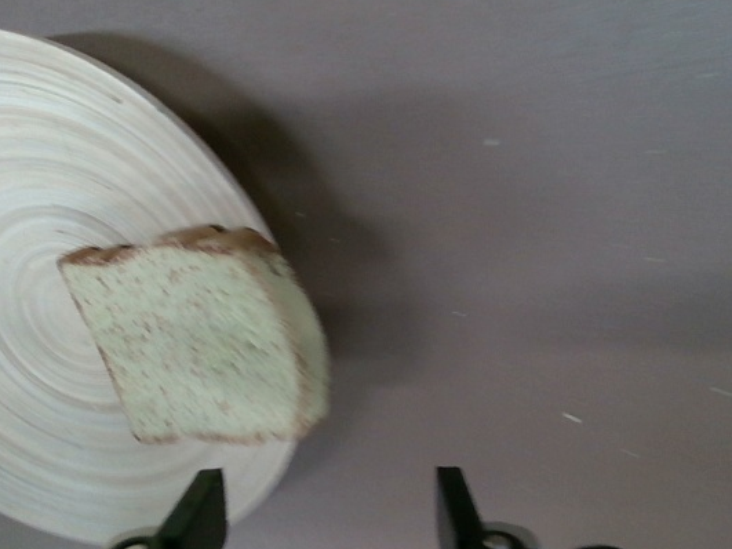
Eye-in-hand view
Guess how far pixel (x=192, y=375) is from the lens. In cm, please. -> 26.7 centimetres
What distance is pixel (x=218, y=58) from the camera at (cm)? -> 26.1 centimetres
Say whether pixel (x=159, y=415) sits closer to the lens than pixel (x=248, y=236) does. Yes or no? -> no
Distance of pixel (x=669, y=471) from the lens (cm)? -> 28.7 centimetres
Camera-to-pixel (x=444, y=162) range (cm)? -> 25.6 centimetres
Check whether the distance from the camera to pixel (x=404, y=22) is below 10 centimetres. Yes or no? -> no
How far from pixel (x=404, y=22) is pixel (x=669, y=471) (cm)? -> 27.0 centimetres
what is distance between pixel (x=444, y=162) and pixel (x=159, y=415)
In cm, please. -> 20.4 centimetres
